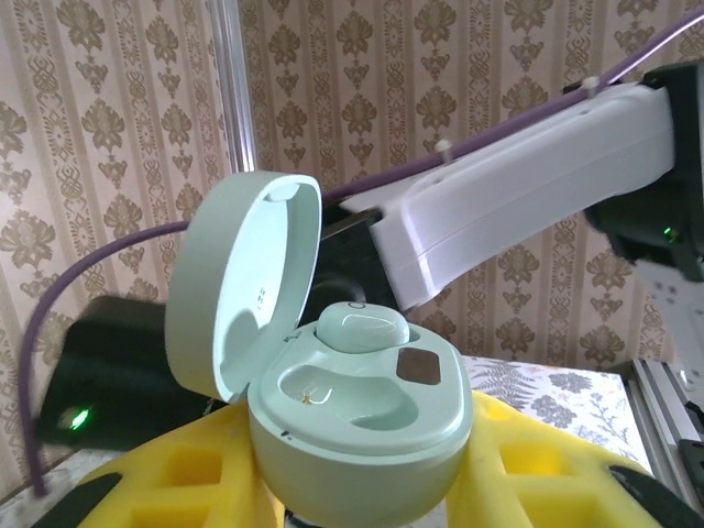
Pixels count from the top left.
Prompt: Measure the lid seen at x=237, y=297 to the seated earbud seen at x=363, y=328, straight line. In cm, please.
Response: 2.7

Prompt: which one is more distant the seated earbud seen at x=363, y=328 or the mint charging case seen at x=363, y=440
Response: seated earbud

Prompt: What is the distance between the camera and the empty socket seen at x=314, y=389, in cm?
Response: 7.6

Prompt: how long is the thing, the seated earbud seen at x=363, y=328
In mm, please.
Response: 21

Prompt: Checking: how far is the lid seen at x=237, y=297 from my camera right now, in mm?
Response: 85

